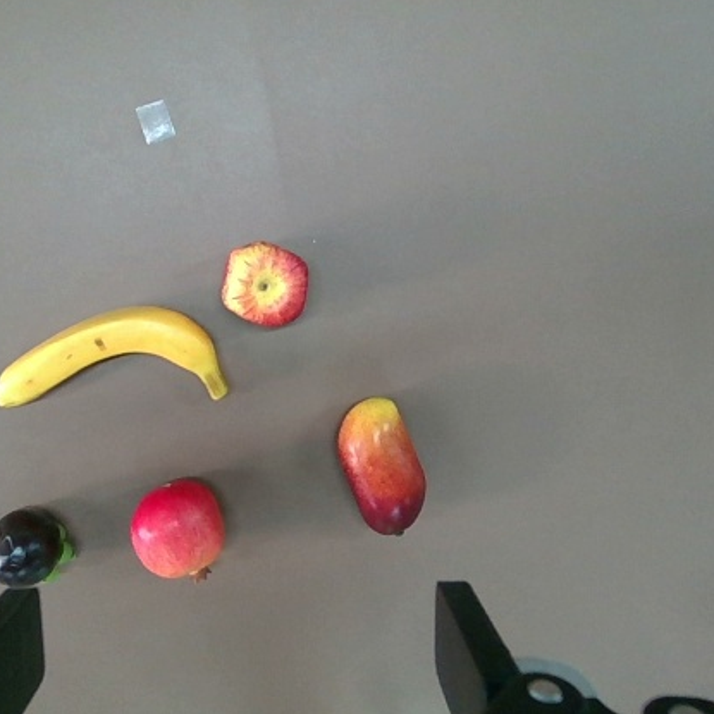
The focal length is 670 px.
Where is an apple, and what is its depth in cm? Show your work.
Position in the image: (264, 291)
Opposite edges: (226, 275), (307, 293)
Size in the image = √((307 − 226)² + (293 − 275)²) = 83 px
Physical size ≈ 6.3 cm
Depth = focal length × physical size / size in the image = 670 × 6.3 / 83 = 50.9 cm
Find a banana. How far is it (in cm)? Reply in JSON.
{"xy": [155, 331], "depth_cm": 53.5}
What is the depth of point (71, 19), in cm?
51.5
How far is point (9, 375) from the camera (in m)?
0.540
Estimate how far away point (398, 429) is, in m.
0.560
